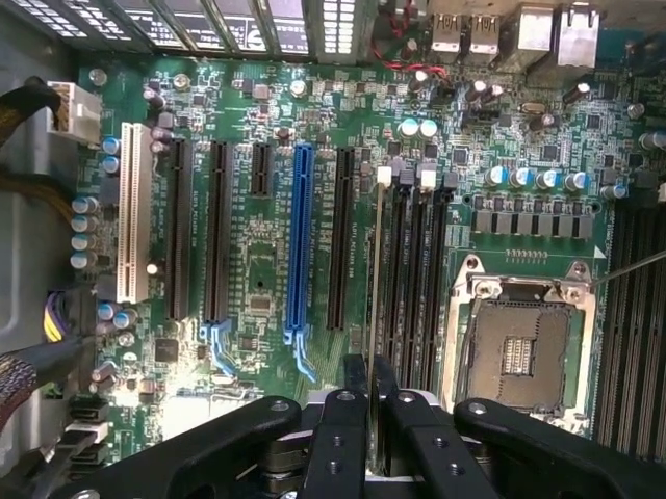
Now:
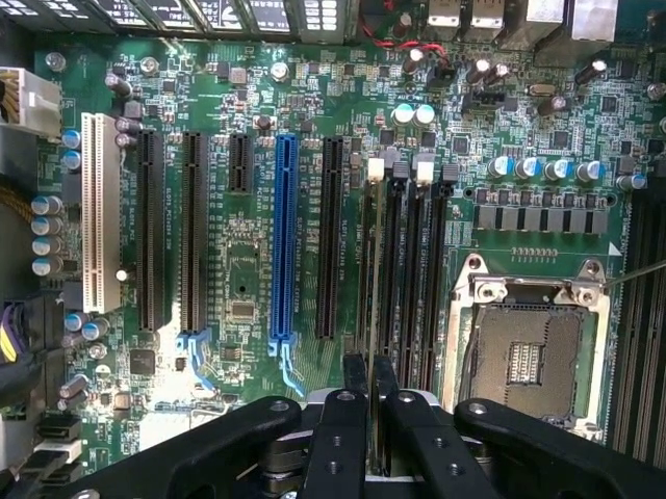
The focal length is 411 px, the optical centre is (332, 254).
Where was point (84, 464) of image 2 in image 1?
[110, 445]
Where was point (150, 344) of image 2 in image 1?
[174, 334]
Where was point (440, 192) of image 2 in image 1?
[441, 198]
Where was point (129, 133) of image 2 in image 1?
[162, 141]
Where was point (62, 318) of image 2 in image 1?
[95, 308]
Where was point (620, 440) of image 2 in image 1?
[606, 428]
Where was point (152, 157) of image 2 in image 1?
[183, 163]
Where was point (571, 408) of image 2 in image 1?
[561, 398]
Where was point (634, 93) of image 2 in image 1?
[615, 112]
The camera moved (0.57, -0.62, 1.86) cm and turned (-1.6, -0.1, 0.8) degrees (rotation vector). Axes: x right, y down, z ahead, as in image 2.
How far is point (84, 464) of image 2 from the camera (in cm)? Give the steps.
In image 1: (110, 445)
Lens distortion: small
Without the rotation = (110, 445) rotated by (1.6, 0.1, -0.8) degrees = (116, 434)
Disparity in x = 116 - 84 = 32 px
Pixels from centre = 116 - 332 = -216 px
Depth = (focal length * move right - pixels from centre * move ahead) / disparity = (411 * 0.57 - (-216) * 1.86) / 32 = (234.27 - (-401.76)) / 32 = 636.03 / 32 = 19.9 cm
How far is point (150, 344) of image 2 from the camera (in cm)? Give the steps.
In image 1: (174, 334)
Lens distortion: small
Without the rotation = (174, 334) rotated by (1.6, 0.1, -0.8) degrees = (177, 324)
Disparity in x = 177 - 150 = 27 px
Pixels from centre = 177 - 332 = -155 px
Depth = (focal length * move right - pixels from centre * move ahead) / disparity = (411 * 0.57 - (-155) * 1.86) / 27 = (234.27 - (-288.3)) / 27 = 522.57 / 27 = 19.4 cm
